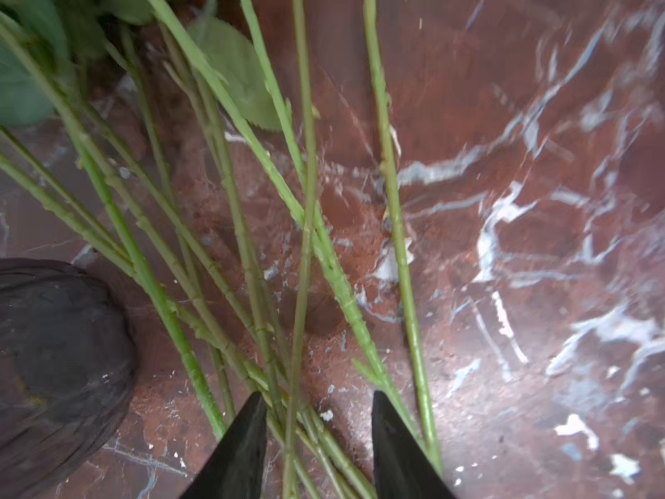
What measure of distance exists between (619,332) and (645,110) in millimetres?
85

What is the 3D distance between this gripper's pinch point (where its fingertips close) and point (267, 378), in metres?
0.040

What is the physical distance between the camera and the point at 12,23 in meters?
0.097

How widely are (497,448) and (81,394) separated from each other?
18.6 centimetres

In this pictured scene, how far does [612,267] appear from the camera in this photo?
12.3cm

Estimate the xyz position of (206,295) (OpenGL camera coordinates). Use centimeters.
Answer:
(-6.6, -2.2, -14.2)

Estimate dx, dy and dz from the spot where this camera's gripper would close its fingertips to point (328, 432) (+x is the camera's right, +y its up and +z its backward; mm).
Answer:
(4, -32, -42)

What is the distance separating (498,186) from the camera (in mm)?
127

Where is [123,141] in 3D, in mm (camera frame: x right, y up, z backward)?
(-112, 54, -144)

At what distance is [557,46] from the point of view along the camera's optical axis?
122mm

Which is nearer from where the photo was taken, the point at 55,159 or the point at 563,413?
the point at 563,413

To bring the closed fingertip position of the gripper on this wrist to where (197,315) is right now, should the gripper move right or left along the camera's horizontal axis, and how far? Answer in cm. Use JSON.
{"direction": "left", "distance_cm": 6.5}

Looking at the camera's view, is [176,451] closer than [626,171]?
No

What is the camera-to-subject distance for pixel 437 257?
13.0 cm

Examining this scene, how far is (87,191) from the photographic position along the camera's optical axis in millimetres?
147

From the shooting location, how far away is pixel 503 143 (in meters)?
0.126

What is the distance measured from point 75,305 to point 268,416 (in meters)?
0.101

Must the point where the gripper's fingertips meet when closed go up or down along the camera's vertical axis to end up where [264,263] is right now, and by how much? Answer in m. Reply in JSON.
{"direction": "up", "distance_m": 0.044}

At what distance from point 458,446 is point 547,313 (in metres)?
0.069

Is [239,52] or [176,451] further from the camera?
[176,451]

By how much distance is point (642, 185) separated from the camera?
4.77 inches

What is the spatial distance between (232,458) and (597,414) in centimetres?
15.1

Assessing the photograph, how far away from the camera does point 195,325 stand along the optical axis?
13.7cm

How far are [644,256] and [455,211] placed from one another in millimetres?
76

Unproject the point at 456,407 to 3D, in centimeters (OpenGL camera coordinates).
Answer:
(5.7, -6.8, -13.2)
